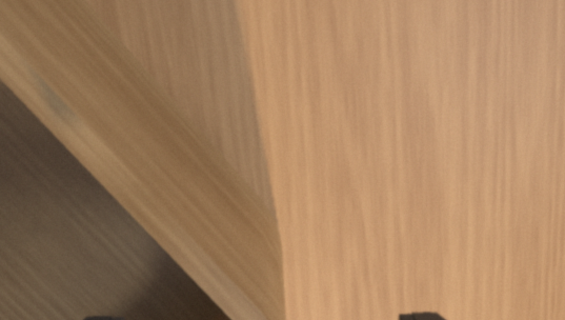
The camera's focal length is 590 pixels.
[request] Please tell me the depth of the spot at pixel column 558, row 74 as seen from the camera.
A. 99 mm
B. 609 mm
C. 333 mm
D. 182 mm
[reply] D
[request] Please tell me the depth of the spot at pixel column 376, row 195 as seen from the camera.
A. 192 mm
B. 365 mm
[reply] A
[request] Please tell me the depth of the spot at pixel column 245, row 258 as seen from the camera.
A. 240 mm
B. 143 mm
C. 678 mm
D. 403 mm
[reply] B
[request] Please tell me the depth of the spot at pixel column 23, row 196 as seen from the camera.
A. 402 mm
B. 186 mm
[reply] B
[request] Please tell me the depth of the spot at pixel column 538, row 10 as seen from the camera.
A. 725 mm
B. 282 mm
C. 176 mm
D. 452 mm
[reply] C
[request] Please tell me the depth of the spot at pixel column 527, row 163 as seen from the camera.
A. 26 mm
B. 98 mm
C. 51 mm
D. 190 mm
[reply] D
